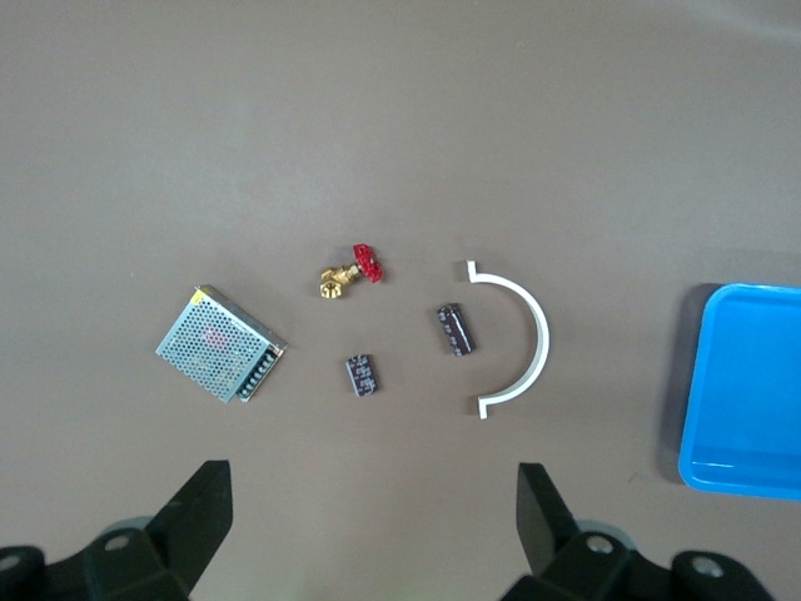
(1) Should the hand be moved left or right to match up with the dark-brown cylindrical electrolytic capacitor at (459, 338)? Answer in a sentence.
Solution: That's right.
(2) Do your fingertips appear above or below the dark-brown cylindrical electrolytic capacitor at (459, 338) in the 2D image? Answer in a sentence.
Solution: The fingertips appear below the dark-brown cylindrical electrolytic capacitor at (459, 338) in the 2D image.
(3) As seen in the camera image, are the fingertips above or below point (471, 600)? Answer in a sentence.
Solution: In the camera image, the fingertips are above point (471, 600).
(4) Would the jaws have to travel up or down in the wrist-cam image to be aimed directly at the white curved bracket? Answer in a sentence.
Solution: Go up to aim at the white curved bracket.
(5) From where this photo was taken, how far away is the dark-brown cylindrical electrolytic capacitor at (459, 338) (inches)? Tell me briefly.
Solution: Roughly 23.5 inches.
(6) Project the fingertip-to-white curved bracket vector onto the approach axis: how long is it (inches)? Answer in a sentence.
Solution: That'd be 17.0 inches.
